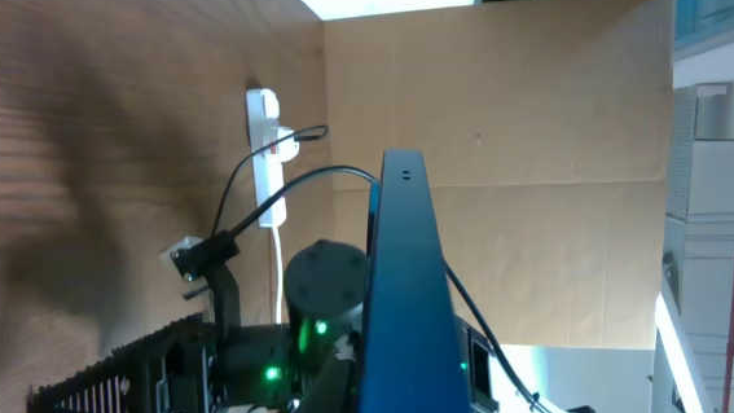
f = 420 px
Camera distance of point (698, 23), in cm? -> 295.6
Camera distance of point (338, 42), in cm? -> 101.2
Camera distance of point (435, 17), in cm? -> 95.3
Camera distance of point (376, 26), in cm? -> 98.6
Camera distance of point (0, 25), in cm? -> 28.8
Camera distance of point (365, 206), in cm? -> 106.5
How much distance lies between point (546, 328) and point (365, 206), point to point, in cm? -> 54.2
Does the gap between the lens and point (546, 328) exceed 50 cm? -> yes
